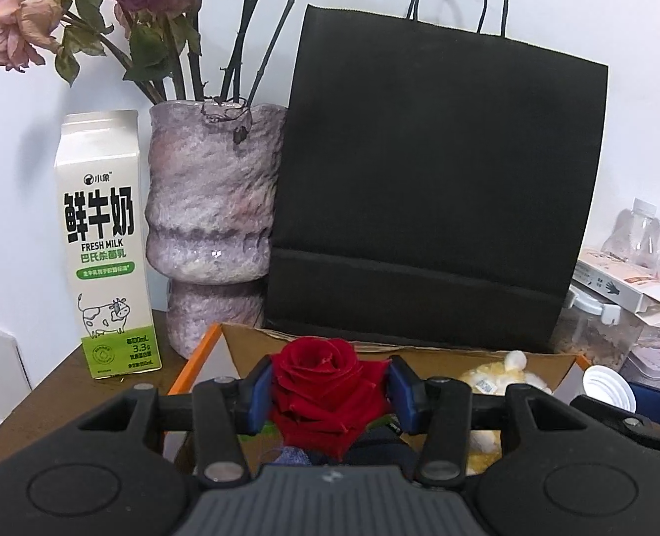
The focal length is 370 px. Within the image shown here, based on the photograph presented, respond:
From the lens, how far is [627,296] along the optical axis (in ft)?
0.82

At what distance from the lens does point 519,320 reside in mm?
281

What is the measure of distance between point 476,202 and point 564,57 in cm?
14.3

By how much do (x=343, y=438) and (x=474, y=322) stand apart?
20.7 cm

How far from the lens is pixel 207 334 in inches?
10.20

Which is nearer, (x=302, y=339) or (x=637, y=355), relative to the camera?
(x=302, y=339)

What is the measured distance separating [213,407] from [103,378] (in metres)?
0.28

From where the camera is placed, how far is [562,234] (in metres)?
0.25

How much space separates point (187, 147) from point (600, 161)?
43.4 cm

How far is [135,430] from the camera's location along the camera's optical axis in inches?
2.75

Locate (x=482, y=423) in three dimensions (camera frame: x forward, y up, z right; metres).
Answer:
(0.096, -0.046, 0.045)

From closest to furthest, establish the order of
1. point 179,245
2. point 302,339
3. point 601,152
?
point 302,339, point 179,245, point 601,152

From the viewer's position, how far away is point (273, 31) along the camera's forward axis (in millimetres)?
324

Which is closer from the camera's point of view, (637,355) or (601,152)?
(637,355)

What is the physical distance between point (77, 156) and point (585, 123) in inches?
15.26

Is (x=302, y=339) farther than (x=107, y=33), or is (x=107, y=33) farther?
(x=107, y=33)

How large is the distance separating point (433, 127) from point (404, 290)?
12.9 centimetres

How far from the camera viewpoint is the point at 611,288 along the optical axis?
0.27 meters

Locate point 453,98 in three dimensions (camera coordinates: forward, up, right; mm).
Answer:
(242, 125, 91)

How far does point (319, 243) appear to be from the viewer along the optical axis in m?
0.29

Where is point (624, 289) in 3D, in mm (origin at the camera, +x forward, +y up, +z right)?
(253, -18, 263)

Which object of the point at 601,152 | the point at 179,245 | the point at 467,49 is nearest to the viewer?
the point at 467,49

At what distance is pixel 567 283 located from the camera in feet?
0.86
